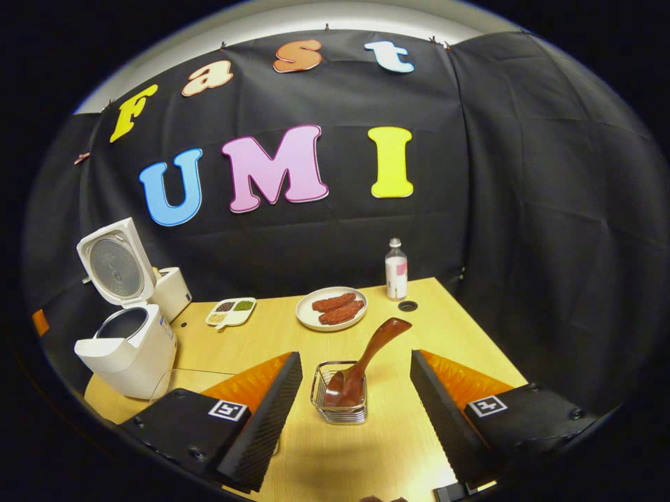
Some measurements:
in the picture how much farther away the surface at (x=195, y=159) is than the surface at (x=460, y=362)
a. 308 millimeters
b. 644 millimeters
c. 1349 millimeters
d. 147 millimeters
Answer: a. 308 millimeters
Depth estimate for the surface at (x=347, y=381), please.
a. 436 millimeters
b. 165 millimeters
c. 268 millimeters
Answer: c. 268 millimeters
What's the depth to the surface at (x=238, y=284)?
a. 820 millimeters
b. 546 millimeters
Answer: a. 820 millimeters
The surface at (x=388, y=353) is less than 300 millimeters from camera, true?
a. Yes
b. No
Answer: b. No
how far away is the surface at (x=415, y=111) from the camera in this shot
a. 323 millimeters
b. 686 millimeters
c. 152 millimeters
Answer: b. 686 millimeters
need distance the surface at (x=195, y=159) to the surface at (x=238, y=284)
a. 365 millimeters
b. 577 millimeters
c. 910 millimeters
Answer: b. 577 millimeters
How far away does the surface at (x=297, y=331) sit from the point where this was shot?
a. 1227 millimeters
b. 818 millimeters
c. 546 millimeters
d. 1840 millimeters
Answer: c. 546 millimeters
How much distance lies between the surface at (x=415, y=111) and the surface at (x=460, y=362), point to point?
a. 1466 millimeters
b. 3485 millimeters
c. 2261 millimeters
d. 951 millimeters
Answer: d. 951 millimeters
